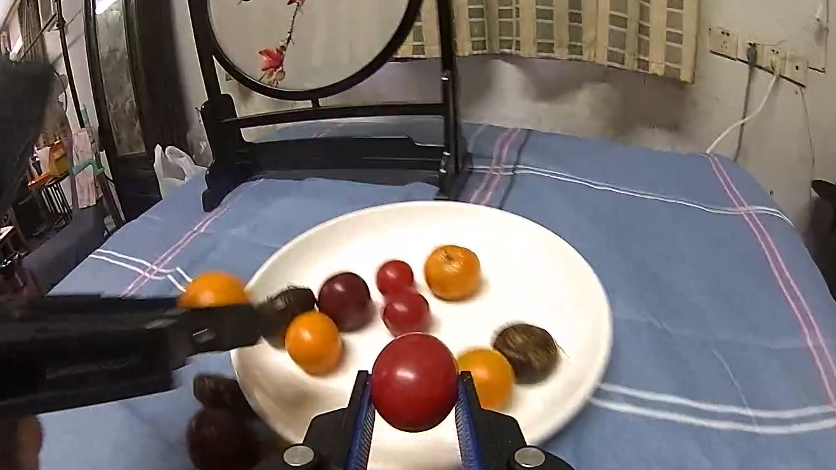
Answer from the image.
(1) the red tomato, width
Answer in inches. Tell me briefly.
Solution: The red tomato: about 1.0 inches.
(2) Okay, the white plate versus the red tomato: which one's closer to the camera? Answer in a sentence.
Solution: Pretty sure it's the red tomato.
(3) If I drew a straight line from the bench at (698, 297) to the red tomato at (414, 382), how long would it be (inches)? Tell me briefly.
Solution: Around 11.6 inches.
